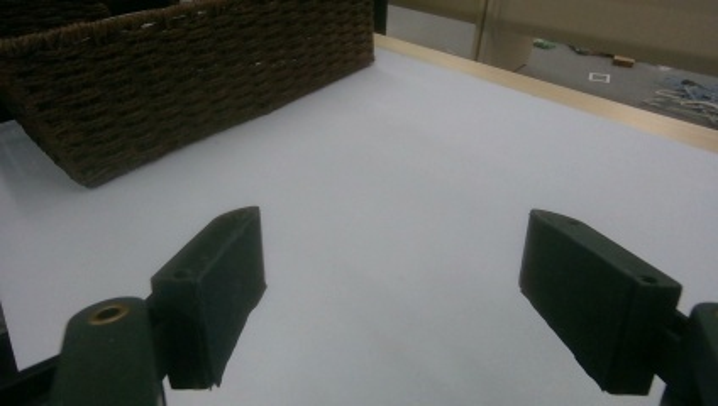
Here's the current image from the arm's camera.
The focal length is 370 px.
[INFO] shallower of the basket @ (193, 76) and the point at (529, 386): the point at (529, 386)
[INFO] distance camera to the point at (466, 180): 31 centimetres
[INFO] the point at (376, 173) distance to camera: 32 centimetres
[INFO] nearer item, the point at (276, 129) vs the point at (403, 329): the point at (403, 329)
[INFO] depth diff the point at (569, 53) - the point at (71, 38): 193 centimetres
[INFO] distance from the basket @ (193, 76) to the point at (376, 173): 19 centimetres
